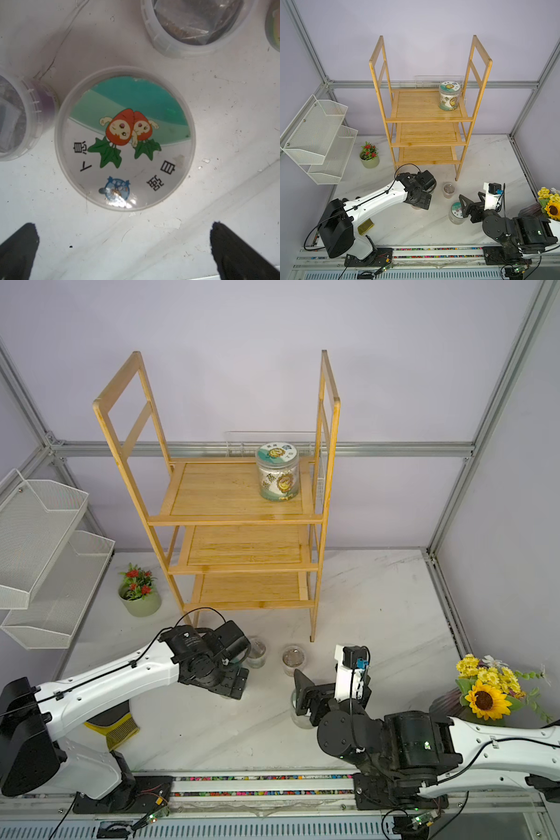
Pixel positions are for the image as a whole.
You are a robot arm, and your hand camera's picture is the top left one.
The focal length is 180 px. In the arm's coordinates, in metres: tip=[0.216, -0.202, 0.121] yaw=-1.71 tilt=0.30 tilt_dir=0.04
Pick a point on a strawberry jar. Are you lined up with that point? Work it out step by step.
Strawberry jar: at (125, 138)
Where the gripper would land: (128, 211)
Offset right in the image ≈ -0.001 m
Offset up in the image ≈ 0.045 m
Image right, in the arm's axes = (cos(yaw), sin(yaw)) = (cos(-1.71), sin(-1.71)) = (-0.139, -0.990)
Image up, in the arm's axes = (-sin(yaw), cos(yaw)) = (0.990, -0.139)
Move = offset right · image right + offset up · image up = -0.001 · (-0.139, -0.990) + 0.045 · (0.990, -0.139) = (0.045, -0.005) m
Target = tip + move = (0.216, -0.202) + (0.045, -0.005) = (0.261, -0.207) m
Length of the move = √(0.045² + (-0.005)²) = 0.045 m
Lined up (within 0.02 m)? 0.045 ≥ 0.02, so no
